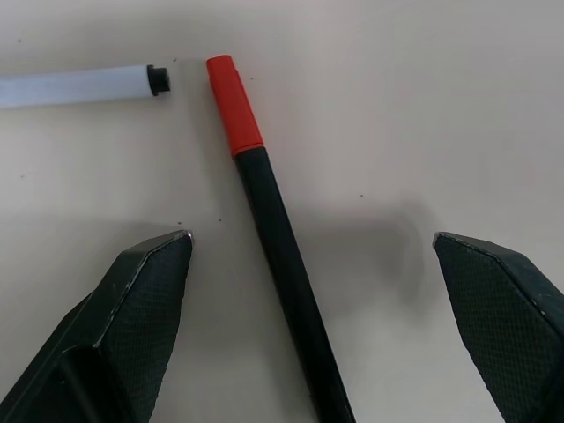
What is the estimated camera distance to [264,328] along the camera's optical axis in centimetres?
10.0

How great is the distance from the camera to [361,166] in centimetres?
11.3

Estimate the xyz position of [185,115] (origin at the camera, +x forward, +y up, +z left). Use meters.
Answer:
(0.111, 0.031, 0.031)

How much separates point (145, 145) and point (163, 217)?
0.024 meters

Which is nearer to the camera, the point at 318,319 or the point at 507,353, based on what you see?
the point at 507,353

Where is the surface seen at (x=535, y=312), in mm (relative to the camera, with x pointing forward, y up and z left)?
(61, -18, -45)

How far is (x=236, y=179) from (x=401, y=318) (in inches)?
2.57

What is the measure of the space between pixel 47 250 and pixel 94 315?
0.052 m

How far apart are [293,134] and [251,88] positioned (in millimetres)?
21

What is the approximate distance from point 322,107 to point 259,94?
0.071 feet

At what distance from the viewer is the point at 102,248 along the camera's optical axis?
10.0cm

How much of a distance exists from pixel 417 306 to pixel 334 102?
0.071 metres

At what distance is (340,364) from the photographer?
0.100 m

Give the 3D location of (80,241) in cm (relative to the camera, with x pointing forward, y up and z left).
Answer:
(10.0, -0.8, 5.9)

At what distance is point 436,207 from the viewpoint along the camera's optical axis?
0.113 meters

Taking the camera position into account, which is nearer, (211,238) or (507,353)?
(507,353)

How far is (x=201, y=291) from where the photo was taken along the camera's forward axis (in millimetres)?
100

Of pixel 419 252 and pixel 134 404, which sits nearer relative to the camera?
pixel 134 404

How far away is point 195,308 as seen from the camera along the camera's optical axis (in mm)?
98

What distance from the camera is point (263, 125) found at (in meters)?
0.113

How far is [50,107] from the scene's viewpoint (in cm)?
10.7
